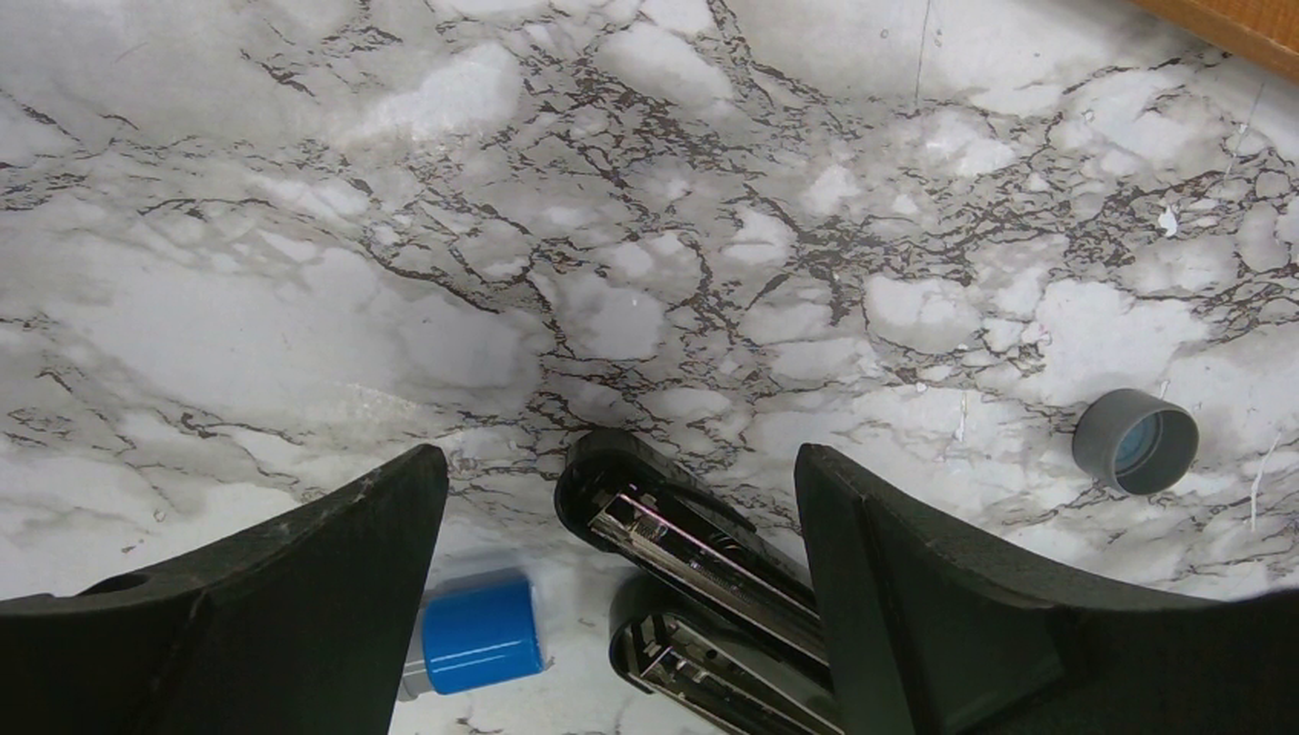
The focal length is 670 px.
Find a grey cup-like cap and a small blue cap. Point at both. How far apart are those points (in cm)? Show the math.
Grey cup-like cap: at (1134, 435), depth: about 22.4 cm
Small blue cap: at (480, 623), depth: about 18.8 cm
Difference across the image: about 21.9 cm
Depth difference = 22.4 - 18.8 = 3.6 cm
Straight-line distance = sqrt(difference across the image^2 + depth difference^2) = sqrt(21.9^2 + 3.6^2) = 22.2 cm
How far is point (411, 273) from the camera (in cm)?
17.5
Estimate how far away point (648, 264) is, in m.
0.184
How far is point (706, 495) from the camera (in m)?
0.188
